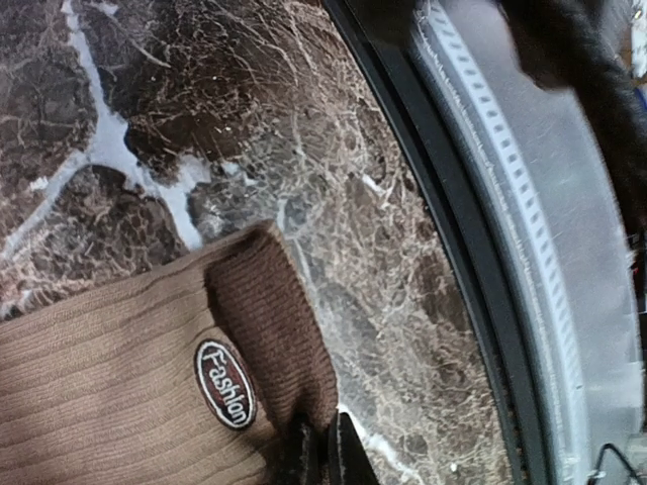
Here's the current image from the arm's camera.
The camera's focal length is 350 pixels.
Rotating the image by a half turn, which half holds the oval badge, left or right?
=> right
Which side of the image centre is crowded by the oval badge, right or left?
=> left
